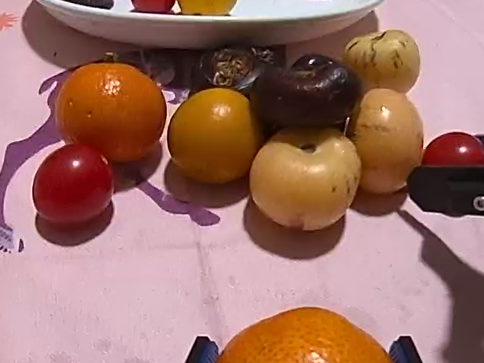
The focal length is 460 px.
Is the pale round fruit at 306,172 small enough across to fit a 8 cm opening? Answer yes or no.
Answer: yes
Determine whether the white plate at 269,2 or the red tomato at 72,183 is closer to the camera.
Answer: The nearer one is the red tomato.
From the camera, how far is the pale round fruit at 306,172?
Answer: About 15.4 cm from the camera.
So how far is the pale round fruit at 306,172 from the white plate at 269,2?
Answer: That's roughly 19.9 cm.
